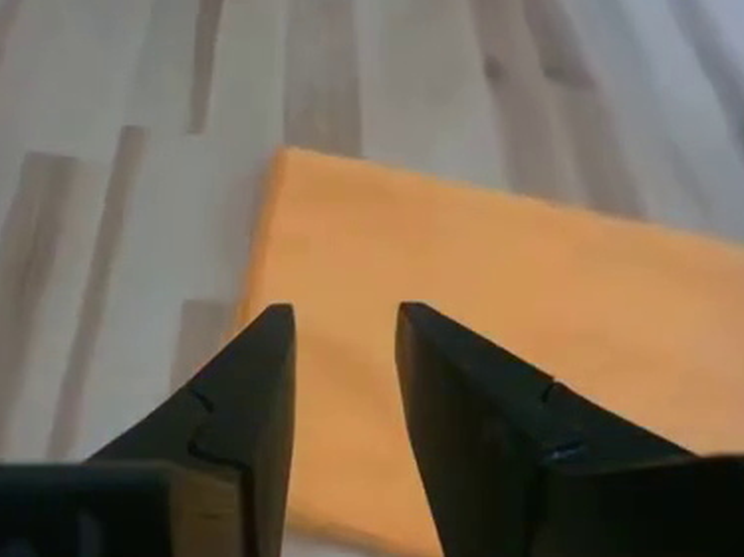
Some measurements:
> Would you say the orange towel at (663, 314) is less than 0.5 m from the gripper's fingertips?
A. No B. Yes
B.
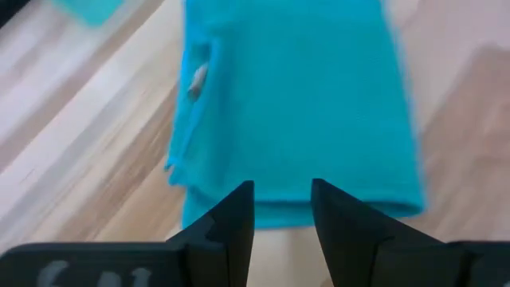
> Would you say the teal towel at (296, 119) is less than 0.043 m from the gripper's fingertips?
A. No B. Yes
A.
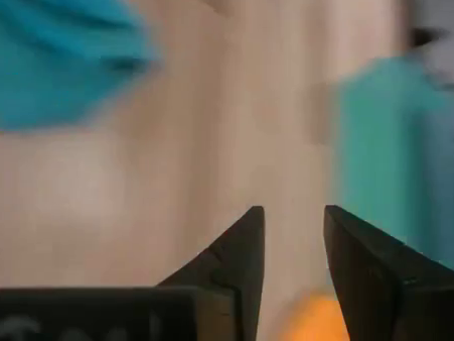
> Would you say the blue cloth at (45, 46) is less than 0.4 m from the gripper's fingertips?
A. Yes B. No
A.
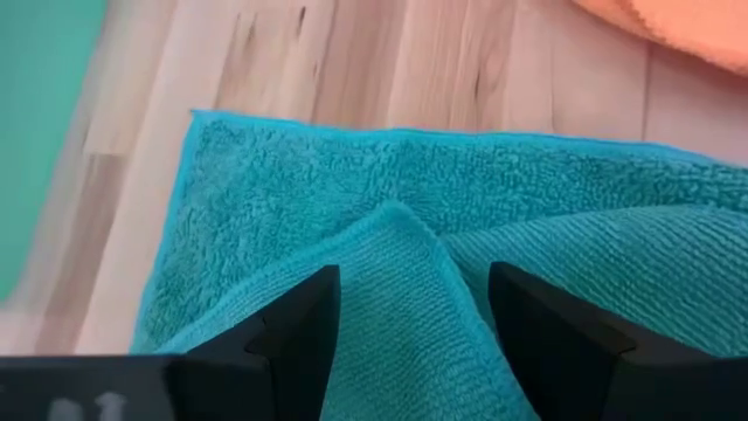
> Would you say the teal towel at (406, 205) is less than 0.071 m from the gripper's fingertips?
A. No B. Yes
B.
